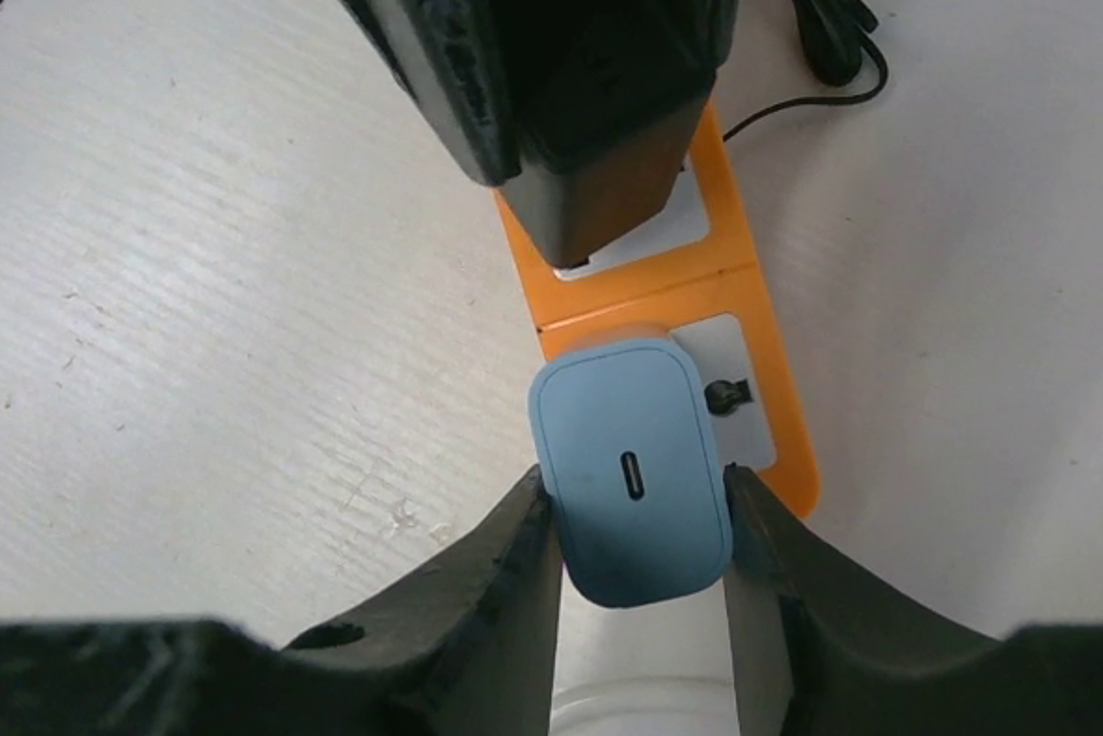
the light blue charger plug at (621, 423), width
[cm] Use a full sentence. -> The light blue charger plug at (621, 423) has a width of 2.7 cm.
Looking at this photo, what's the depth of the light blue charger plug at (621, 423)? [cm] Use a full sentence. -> Seen from the camera, the light blue charger plug at (621, 423) lies at a depth of 12.6 cm.
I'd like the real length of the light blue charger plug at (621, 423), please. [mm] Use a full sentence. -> Taking its longest dimension, the light blue charger plug at (621, 423) measures about 41 mm.
